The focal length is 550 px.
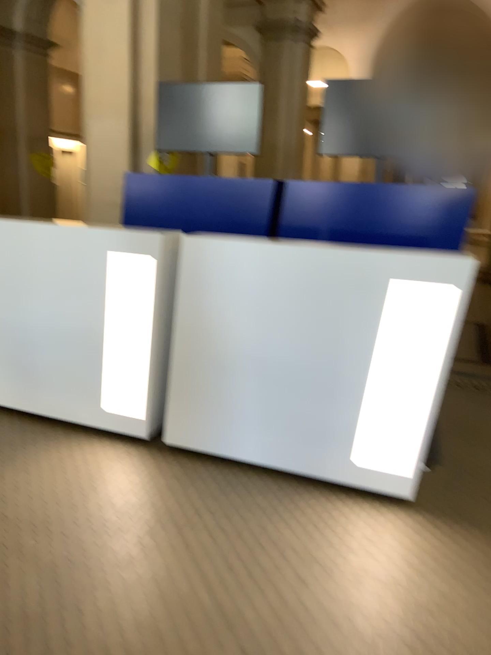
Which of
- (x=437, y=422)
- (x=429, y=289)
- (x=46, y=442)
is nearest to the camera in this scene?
(x=429, y=289)

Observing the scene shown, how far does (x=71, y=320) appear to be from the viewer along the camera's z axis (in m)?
2.97

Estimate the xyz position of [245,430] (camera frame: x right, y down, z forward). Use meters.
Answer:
(-0.01, 0.53, 2.75)

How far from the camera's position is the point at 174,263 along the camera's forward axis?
263 centimetres

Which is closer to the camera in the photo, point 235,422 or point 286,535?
point 286,535

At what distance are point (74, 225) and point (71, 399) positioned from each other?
99 centimetres

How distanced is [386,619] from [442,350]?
1.06 m

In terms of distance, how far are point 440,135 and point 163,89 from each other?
2.26 meters

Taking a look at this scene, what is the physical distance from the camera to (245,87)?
14.1 feet

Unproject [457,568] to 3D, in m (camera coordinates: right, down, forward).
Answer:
(0.83, 0.95, 2.15)

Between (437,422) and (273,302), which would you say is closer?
(273,302)

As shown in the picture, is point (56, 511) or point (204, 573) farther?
point (56, 511)

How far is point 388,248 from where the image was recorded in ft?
9.15

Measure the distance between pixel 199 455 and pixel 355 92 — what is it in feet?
9.12

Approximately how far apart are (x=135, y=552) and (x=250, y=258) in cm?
132

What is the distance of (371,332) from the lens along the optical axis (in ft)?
7.79

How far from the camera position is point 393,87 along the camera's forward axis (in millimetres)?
3838

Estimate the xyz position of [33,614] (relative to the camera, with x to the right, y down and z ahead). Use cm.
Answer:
(-71, 96, 181)

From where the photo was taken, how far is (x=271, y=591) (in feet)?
6.47

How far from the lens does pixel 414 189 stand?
12.2ft

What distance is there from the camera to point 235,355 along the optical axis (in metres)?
2.65

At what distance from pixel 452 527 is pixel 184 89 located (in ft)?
12.3

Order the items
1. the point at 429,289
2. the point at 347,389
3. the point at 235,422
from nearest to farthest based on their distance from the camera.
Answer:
1. the point at 429,289
2. the point at 347,389
3. the point at 235,422
